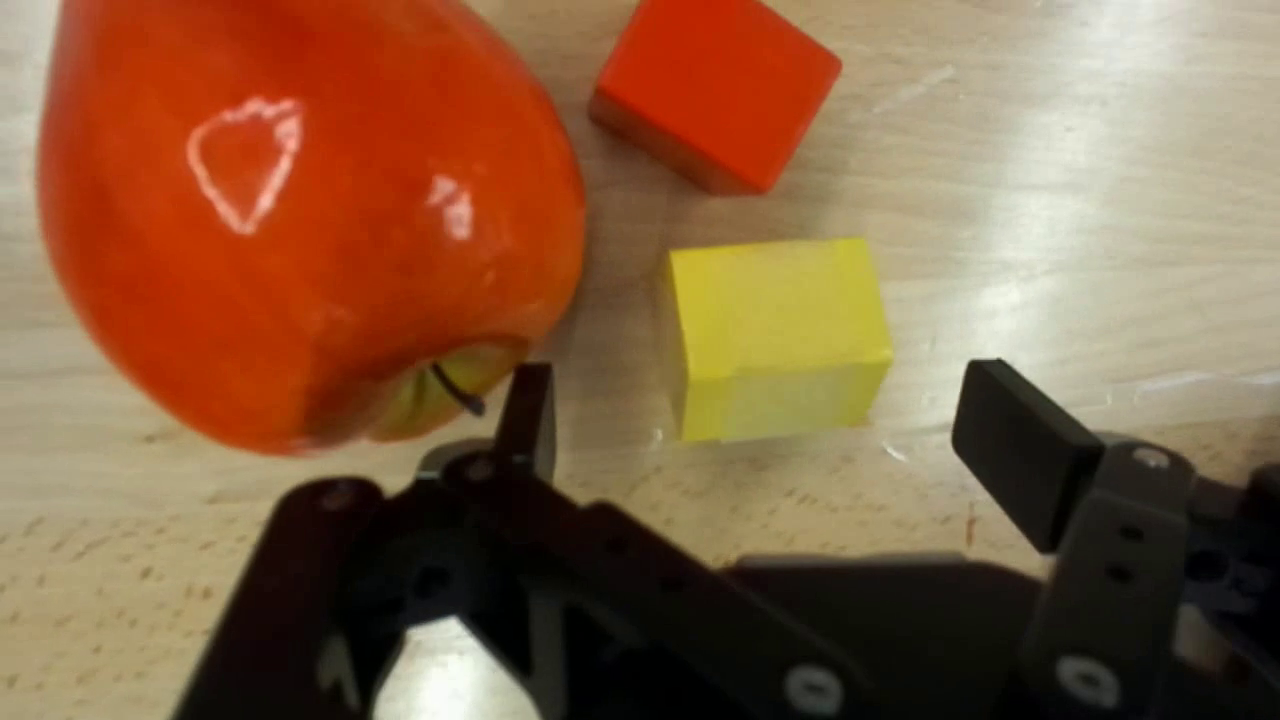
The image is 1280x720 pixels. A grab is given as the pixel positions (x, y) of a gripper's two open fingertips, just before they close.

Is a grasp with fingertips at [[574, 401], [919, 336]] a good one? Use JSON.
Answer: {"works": true}

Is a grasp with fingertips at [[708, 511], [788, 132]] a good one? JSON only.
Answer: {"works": false, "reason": "blocked"}

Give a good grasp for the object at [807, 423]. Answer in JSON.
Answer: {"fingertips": [[566, 405], [922, 257]]}

